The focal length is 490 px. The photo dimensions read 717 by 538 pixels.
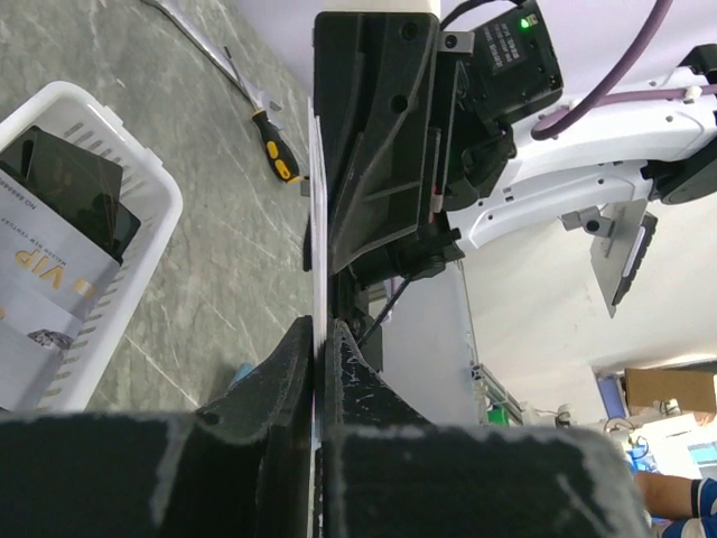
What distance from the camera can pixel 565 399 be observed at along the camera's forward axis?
2.41m

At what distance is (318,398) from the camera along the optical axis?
10.0cm

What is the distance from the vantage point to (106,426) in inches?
1.30

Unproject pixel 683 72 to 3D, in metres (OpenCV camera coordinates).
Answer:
(0.264, -0.159, 0.397)

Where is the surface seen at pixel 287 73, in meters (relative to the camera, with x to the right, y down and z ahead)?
(-0.097, -0.265, 0.654)

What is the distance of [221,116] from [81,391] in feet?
1.09

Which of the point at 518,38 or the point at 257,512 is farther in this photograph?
the point at 518,38

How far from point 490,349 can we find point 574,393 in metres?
0.61

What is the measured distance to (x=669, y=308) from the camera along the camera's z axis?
6.054 feet

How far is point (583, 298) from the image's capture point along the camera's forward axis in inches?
68.80

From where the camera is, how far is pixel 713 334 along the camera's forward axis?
2.08 m

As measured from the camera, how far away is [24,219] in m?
0.26

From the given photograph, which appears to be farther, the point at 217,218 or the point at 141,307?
the point at 217,218

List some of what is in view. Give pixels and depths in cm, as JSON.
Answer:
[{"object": "yellow-handled screwdriver", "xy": [273, 146], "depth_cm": 52.7}, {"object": "black card", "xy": [77, 185], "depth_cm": 28.6}]

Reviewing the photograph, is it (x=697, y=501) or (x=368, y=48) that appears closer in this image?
(x=368, y=48)

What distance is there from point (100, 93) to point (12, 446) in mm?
392

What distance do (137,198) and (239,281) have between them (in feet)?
0.42

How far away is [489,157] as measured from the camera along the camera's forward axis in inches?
14.05
